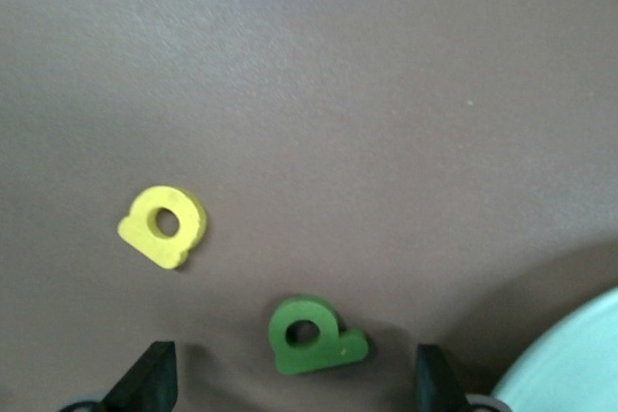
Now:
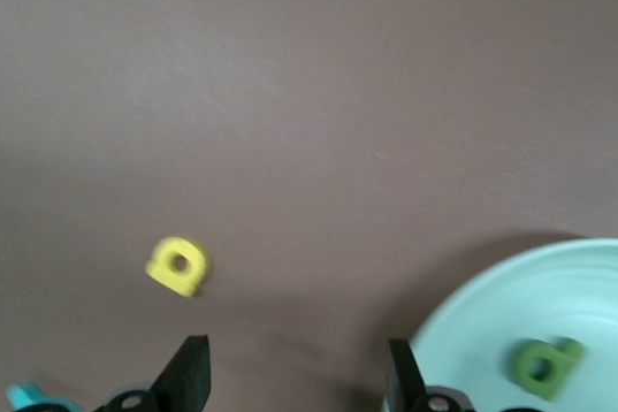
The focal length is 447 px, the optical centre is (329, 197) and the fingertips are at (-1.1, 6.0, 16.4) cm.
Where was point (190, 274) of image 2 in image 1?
[179, 239]
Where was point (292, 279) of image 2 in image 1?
[325, 261]
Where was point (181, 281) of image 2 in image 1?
[165, 248]
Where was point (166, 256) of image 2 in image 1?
[149, 211]
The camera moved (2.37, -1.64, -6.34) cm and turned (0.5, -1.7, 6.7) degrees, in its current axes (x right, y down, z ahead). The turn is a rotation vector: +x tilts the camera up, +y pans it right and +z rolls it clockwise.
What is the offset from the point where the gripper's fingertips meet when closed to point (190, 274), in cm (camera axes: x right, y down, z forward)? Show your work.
In image 1: (179, 239)
Lens distortion: small
Without the rotation = (179, 239) rotated by (-0.5, 1.7, -6.7) degrees = (200, 259)
Shift in y = 259 - 274 = -15 px
Pixels from centre = 259 - 197 = 62 px
Depth = (focal length × move down - pixels from centre × move ahead) / shift = (447 × (-1.64) - 62 × (-6.34)) / (-15) = (-733.08 - (-393.08)) / (-15) = -340 / (-15) = 22.7 cm
Right of the camera = (x - centre x) × depth / focal length = (190 - 329) × 22.7 / 447 = -7.1 cm
Down from the camera = (y - centre y) × depth / focal length = (274 - 197) × 22.7 / 447 = 3.9 cm
From the fingertips = (right, down, depth) - fingertips = (-7.1, 3.9, 22.7) - (-1.1, 6.0, 16.4) = (-6.0, -2.1, 6.3) cm
Is that point where the fingertips would close? no
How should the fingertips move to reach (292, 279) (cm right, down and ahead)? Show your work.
In image 1: (325, 261)
Lens distortion: small
Without the rotation = (325, 261) rotated by (-0.5, 1.7, -6.7) degrees = (346, 264)
Shift in x = 346 - 292 = 54 px
Pixels from centre = 346 - 329 = 17 px
Depth = (focal length × move right - pixels from centre × move ahead) / shift = (447 × 2.37 - 17 × (-6.34)) / 54 = (1059.39 - (-107.78)) / 54 = 1167.17 / 54 = 21.6 cm
Right of the camera = (x - centre x) × depth / focal length = (292 - 329) × 21.6 / 447 = -1.8 cm
Down from the camera = (y - centre y) × depth / focal length = (279 - 197) × 21.6 / 447 = 4.0 cm
From the fingertips = (right, down, depth) - fingertips = (-1.8, 4.0, 21.6) - (-1.1, 6.0, 16.4) = (-0.7, -2.0, 5.2) cm
Is that point where the fingertips would close? no
